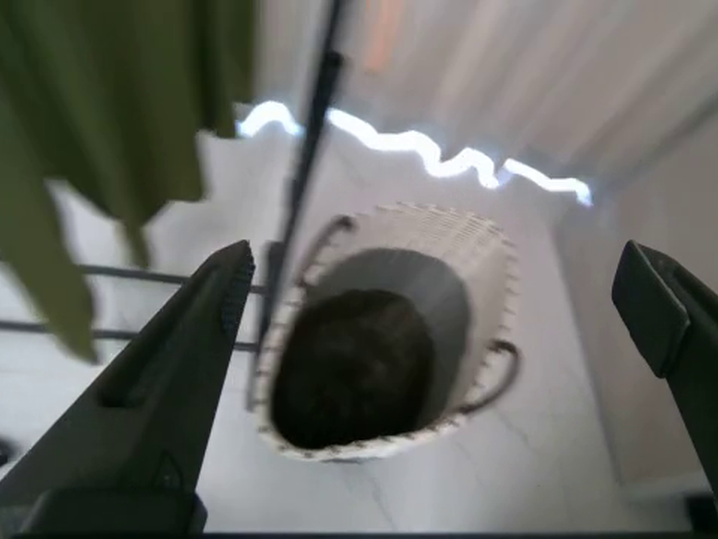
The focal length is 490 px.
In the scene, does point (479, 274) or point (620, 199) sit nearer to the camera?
point (479, 274)

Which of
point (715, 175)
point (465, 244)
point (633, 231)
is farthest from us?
point (633, 231)

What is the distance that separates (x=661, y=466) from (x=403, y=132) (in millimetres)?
1173

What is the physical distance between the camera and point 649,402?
1.126 meters

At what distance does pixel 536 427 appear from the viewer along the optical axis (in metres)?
1.197

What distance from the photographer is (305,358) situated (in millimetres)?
1122

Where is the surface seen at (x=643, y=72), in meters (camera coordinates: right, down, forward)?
(0.812, -0.562, 1.302)

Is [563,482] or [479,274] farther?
[563,482]

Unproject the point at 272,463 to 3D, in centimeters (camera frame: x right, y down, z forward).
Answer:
(-17.5, 40.1, 101.5)

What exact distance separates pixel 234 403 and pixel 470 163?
107.5cm

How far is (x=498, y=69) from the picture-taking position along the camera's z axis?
1.329m

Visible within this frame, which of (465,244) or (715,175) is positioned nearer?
(465,244)

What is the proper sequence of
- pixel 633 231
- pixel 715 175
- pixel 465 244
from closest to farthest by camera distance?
1. pixel 465 244
2. pixel 715 175
3. pixel 633 231

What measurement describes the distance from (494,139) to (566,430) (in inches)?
35.92

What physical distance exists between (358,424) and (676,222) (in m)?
0.932

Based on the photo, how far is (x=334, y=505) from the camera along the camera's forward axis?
1005 mm

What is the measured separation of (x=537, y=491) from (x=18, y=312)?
3.953 feet

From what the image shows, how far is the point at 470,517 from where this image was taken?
1.058 meters

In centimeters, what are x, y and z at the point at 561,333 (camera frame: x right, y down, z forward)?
(59.3, 18.6, 136.2)

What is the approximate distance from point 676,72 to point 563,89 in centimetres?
31.2

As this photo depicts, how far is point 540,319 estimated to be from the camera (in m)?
1.365

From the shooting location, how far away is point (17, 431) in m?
0.932

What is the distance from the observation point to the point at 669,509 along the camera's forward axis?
1.170 metres
